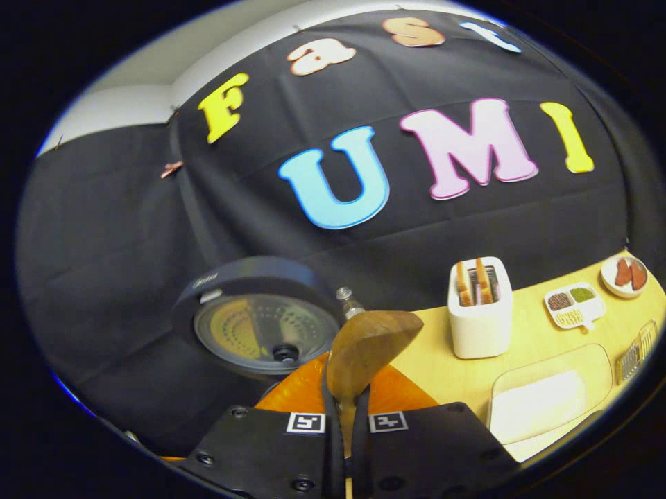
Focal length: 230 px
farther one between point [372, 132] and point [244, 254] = point [244, 254]
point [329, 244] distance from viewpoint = 70.2 cm
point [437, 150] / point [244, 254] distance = 73.8 cm
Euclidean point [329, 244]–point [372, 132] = 41.2 cm
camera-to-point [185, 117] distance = 62.0 cm
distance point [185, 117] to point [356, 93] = 72.2 cm
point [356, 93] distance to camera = 50.2 cm
